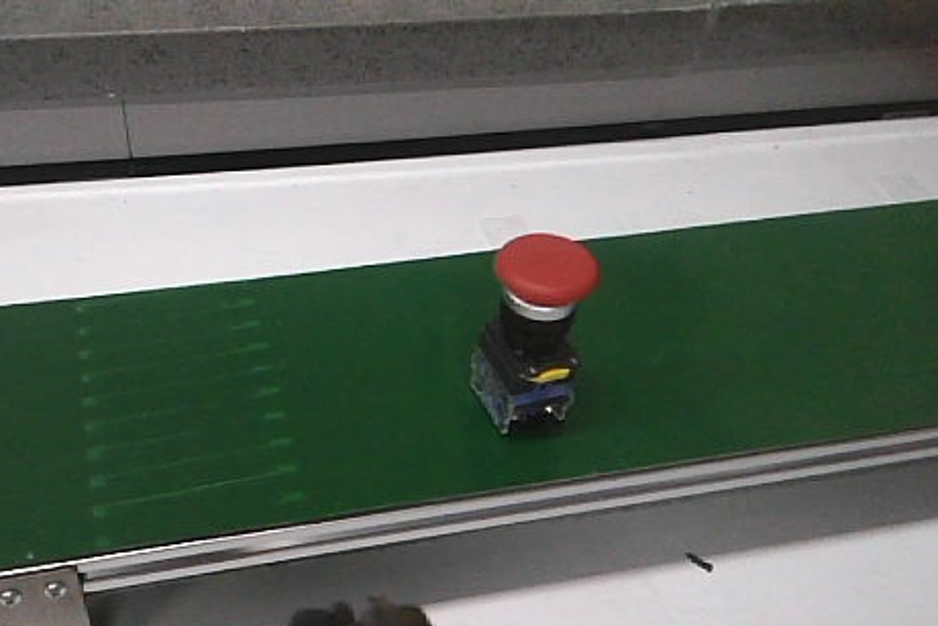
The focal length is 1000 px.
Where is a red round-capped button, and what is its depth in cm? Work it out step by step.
Position in the image: (547, 270)
Edge pixels: (496, 270), (598, 270)
Size in pixels = 598 − 496 = 102 px
True size ≈ 3.7 cm
Depth = focal length × true size / size in pixels = 1000 × 3.7 / 102 = 36.3 cm
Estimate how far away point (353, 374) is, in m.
0.43
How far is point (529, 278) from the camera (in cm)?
36.3
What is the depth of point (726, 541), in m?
0.46
